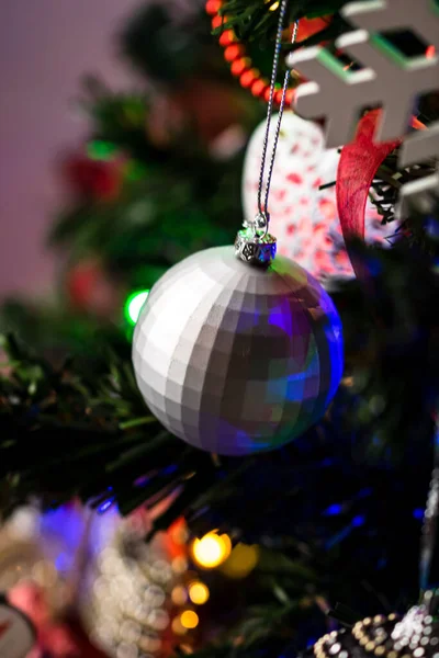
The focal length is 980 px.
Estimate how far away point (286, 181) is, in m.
0.340
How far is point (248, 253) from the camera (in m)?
0.278
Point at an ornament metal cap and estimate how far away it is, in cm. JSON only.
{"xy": [256, 241], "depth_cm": 27.7}
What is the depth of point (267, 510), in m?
0.343
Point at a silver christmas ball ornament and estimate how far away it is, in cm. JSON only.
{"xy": [238, 352], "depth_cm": 27.0}
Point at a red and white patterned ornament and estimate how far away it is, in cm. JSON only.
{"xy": [304, 200], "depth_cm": 33.5}
